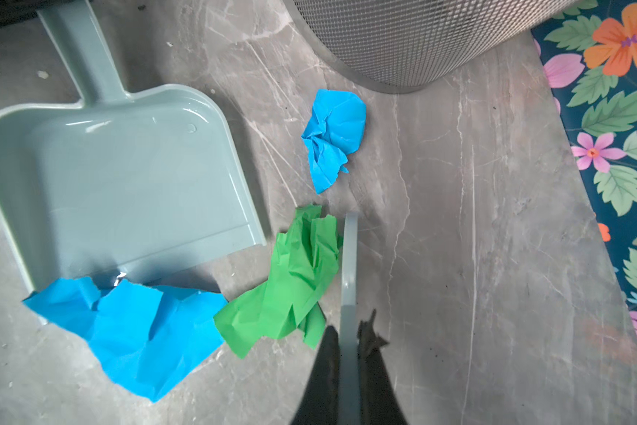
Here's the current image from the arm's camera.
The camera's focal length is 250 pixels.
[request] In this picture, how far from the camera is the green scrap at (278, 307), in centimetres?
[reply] Maybe 17.0 centimetres.
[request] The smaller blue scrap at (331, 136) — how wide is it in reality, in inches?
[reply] It's about 1.8 inches across.
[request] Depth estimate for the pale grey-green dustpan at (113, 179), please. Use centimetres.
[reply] Roughly 16.3 centimetres from the viewpoint.
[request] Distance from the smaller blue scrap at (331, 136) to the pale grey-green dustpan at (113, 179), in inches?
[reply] About 6.0 inches apart.
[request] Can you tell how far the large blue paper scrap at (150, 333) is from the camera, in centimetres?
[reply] About 15.6 centimetres from the camera.
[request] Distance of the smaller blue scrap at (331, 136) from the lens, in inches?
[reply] Approximately 8.0 inches.
